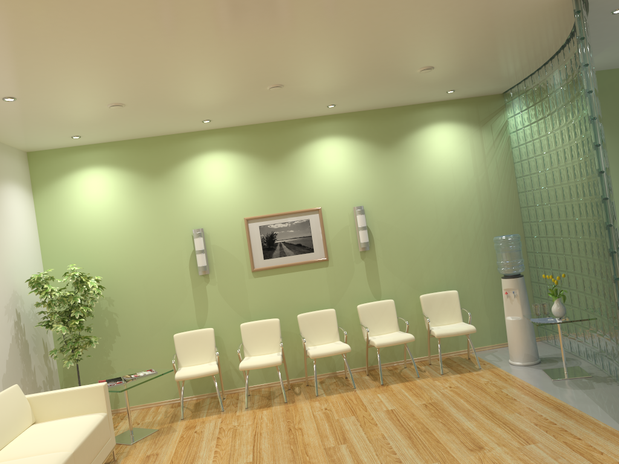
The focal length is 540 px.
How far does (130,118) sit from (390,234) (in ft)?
11.4

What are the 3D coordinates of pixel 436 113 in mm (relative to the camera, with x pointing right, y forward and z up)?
(1683, 7089, 1571)

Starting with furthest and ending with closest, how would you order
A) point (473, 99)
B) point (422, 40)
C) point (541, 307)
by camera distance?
1. point (473, 99)
2. point (541, 307)
3. point (422, 40)

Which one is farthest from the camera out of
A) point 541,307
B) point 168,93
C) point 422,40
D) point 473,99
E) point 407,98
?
point 473,99

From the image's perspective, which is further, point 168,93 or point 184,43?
point 168,93

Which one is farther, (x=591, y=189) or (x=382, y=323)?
(x=382, y=323)

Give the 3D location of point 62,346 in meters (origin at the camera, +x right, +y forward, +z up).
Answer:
(-2.79, 6.07, -1.30)

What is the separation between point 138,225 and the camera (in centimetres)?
671

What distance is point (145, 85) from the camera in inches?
185

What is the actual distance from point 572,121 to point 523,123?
1353 millimetres

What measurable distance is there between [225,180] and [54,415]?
3269mm

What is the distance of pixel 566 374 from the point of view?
18.5 feet

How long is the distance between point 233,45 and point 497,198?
14.7ft

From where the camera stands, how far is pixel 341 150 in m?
6.96

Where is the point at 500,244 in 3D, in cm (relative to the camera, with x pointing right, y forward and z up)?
(222, 623, -14)

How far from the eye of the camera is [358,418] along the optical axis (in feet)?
17.2

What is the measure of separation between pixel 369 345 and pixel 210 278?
7.28ft

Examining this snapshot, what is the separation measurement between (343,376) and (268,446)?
2.10m

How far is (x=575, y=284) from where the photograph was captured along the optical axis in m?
6.00

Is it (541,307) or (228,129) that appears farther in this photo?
(228,129)

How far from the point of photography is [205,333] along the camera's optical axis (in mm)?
6604

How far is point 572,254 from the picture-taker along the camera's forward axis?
19.6 ft

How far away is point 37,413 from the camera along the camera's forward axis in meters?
4.92
